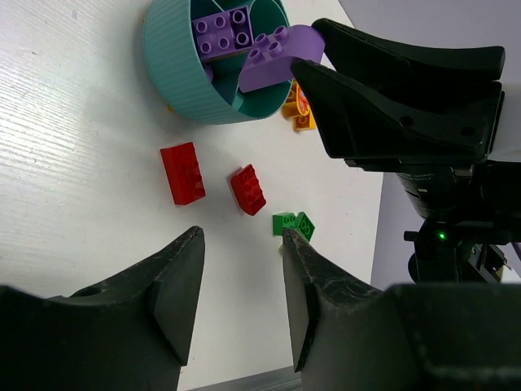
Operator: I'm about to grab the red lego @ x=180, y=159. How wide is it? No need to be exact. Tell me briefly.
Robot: About 3 centimeters, judging by the image.
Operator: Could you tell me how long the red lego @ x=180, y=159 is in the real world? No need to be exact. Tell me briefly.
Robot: Looks like 6 centimeters.
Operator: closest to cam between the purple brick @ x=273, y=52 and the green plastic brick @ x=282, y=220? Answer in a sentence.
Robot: The purple brick is nearer.
